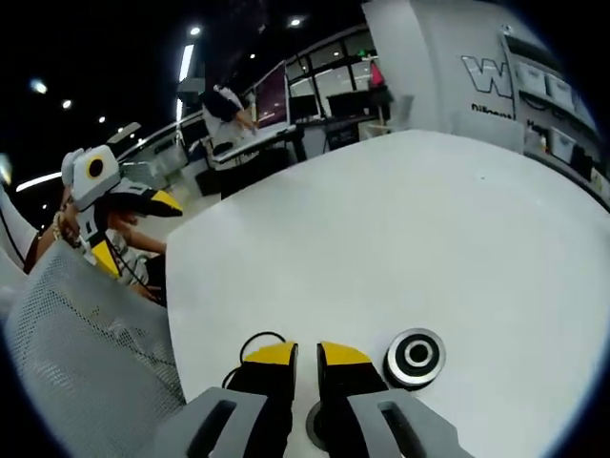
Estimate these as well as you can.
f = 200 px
Query: I'd like the distance from the camera to the wheel at 417,355. Report lengths in cm.
Result: 10.1 cm
Query: which is deeper point 384,270 or point 342,167
Result: point 342,167
Query: Which of point 396,217 and point 211,218 is the camera farther from?
Result: point 211,218
Query: How far from the camera would you say point 339,124 is (cm)?
Result: 187.8 cm
Query: What depth would a depth sensor at the camera report for point 469,159 (cm)?
Result: 39.4 cm
Query: So how far away from us is point 212,269 in this picture (cm)?
Result: 26.1 cm
Query: Tell me how far it is between the wheel at 417,355 and point 396,217. Report lengths in cm.
Result: 19.7 cm
Query: I want to know how far point 211,218 is from point 469,159. Report lengths in cm.
Result: 69.6 cm
